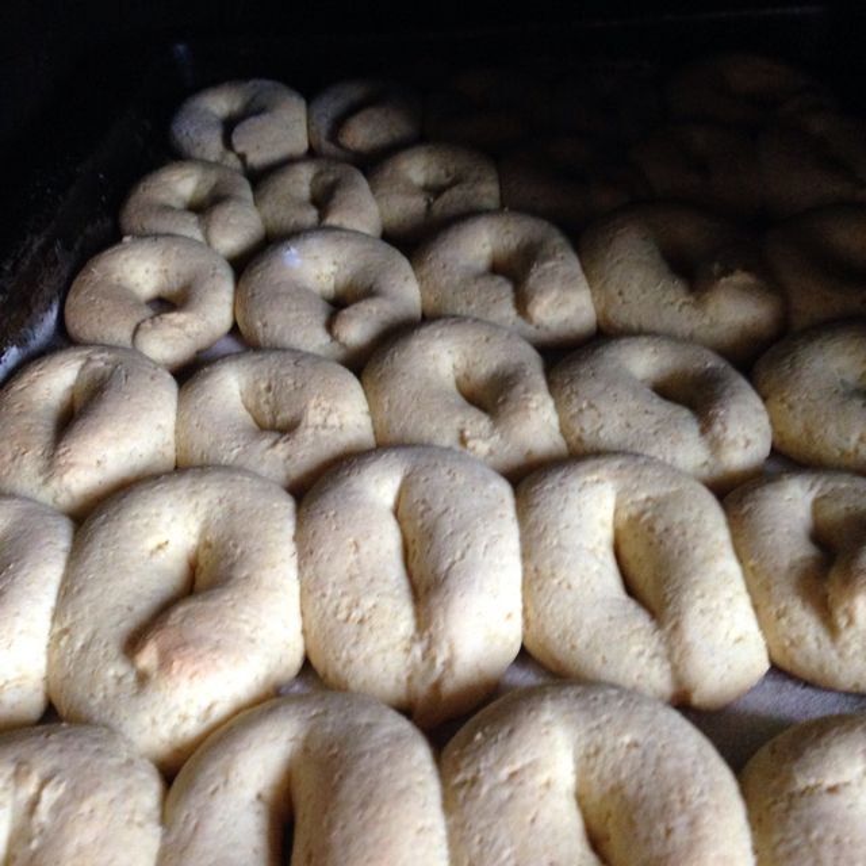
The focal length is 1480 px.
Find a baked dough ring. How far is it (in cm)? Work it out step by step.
Pixel: (171, 628)
Edges: (108, 725), (255, 476)
Size in pixels = sqrt((255 - 108)^2 + (725 - 476)^2) = 289 px
Actual size ≈ 6.3 cm
Distance from the camera = focal length * actual size / size in pixels = 1480 * 6.3 / 289 = 32.3 cm
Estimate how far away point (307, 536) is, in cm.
33.9
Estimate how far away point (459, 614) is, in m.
0.322
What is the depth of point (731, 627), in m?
0.325
